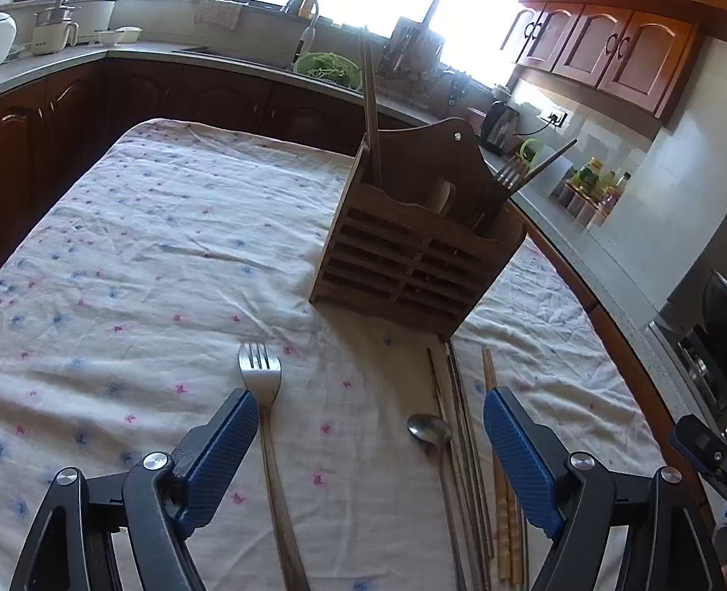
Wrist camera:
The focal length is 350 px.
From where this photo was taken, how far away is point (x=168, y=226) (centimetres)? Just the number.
29.9
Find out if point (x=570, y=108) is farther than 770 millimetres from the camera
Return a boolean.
True
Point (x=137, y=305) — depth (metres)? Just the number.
0.221
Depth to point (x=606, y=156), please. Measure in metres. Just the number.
1.088
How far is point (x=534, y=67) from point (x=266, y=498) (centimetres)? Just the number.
172.8
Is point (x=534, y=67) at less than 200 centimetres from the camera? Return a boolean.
True
